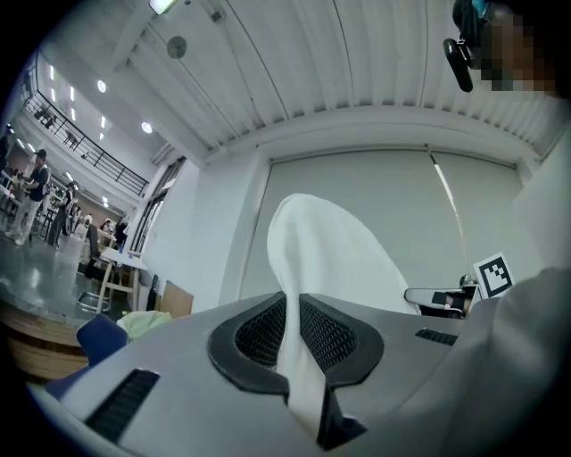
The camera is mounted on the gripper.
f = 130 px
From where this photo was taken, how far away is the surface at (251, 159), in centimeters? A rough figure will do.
I'd estimate 133 centimeters.
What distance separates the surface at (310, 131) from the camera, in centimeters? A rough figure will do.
Looks like 115 centimeters.
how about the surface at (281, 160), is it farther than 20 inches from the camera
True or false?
True
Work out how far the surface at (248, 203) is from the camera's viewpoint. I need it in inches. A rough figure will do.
About 45 inches.
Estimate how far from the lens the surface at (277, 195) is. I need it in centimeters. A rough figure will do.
The surface at (277, 195) sits about 124 centimeters away.
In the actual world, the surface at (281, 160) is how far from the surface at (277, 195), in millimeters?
Approximately 488 millimeters.
